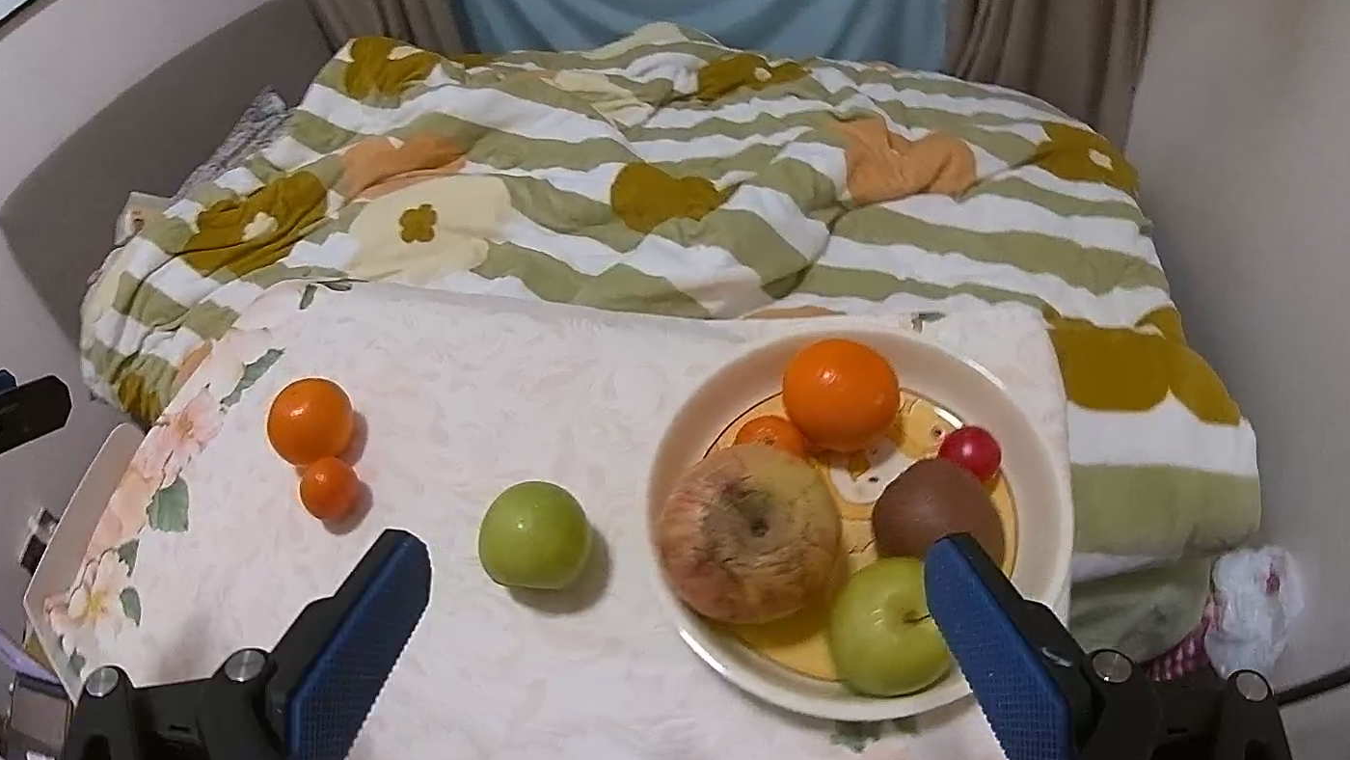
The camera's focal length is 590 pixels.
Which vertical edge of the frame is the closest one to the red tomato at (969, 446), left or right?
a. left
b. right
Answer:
b
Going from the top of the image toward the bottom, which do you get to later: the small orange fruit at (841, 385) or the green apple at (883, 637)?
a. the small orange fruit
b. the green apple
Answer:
b
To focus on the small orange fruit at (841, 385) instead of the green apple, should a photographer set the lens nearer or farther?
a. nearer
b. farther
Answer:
b
